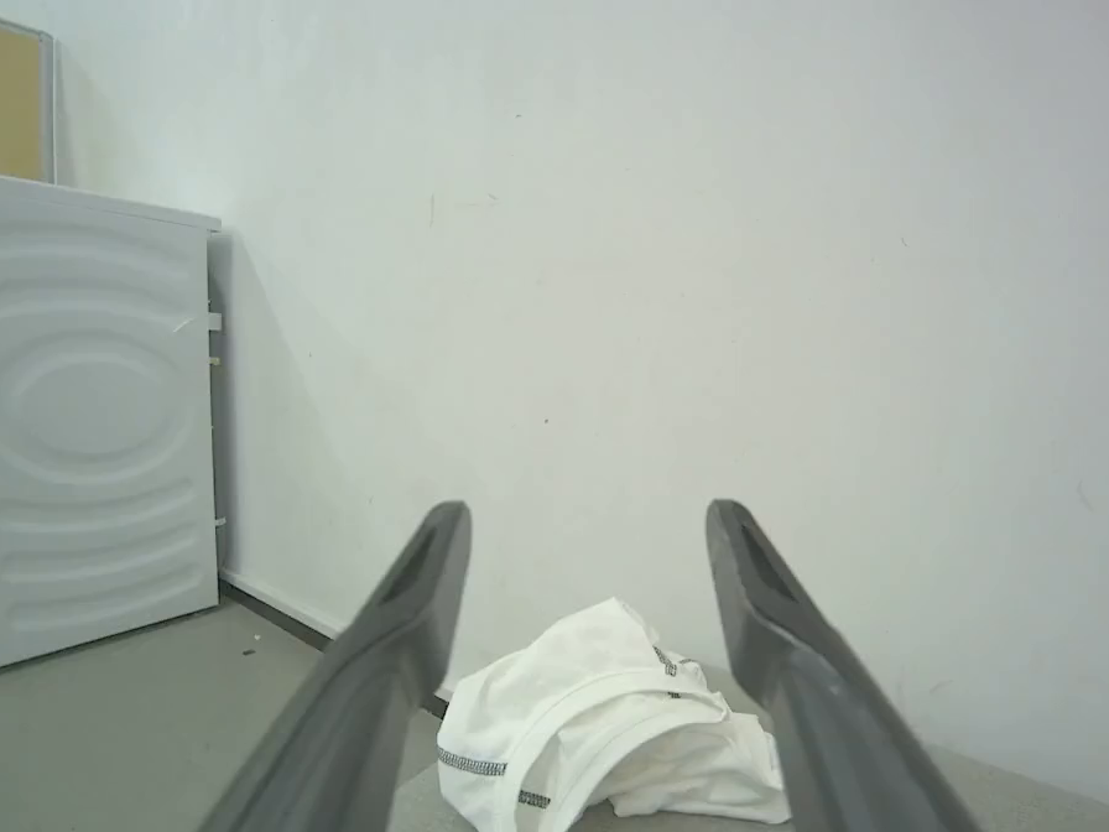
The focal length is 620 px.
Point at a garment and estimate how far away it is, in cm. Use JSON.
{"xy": [600, 731], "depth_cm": 38.0}
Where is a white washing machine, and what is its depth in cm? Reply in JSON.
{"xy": [45, 422], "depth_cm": 109.0}
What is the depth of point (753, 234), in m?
0.701
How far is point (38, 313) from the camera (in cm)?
105.0
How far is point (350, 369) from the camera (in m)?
1.150
